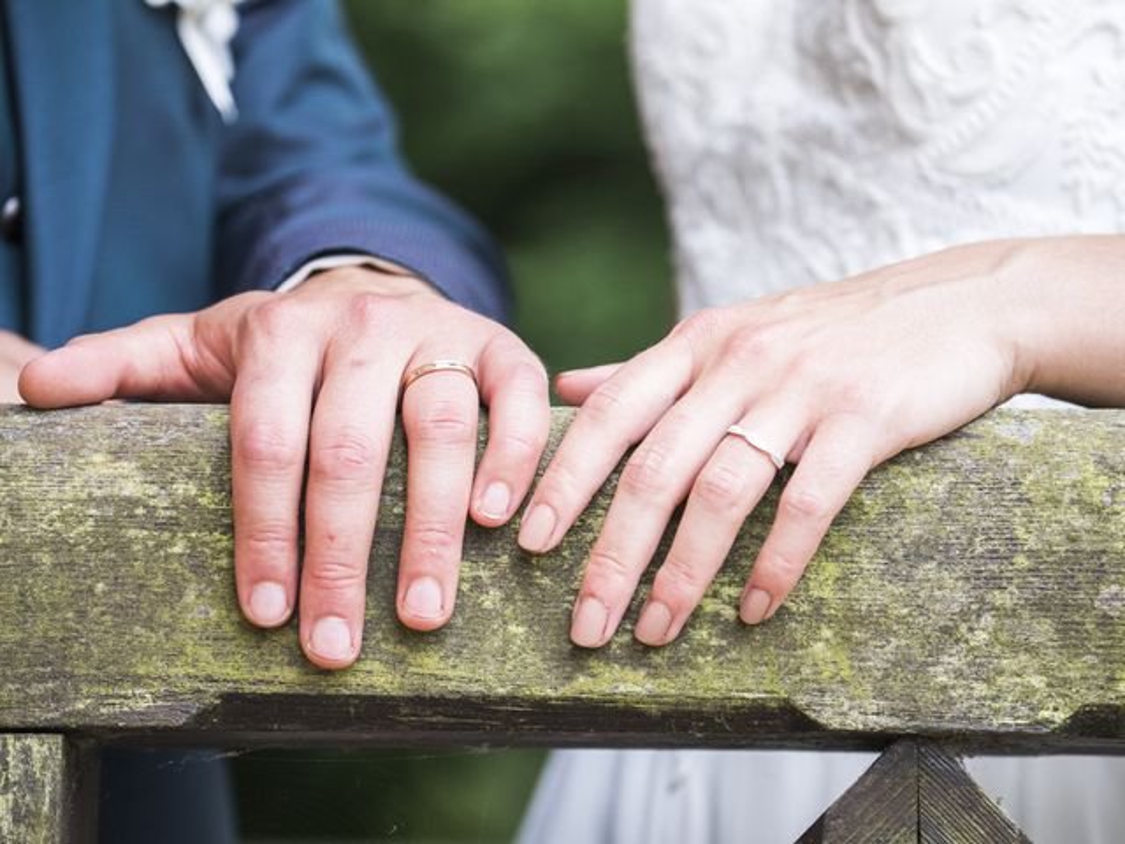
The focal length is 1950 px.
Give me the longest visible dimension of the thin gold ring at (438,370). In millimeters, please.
21 millimetres
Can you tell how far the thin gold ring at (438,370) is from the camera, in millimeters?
589 millimetres
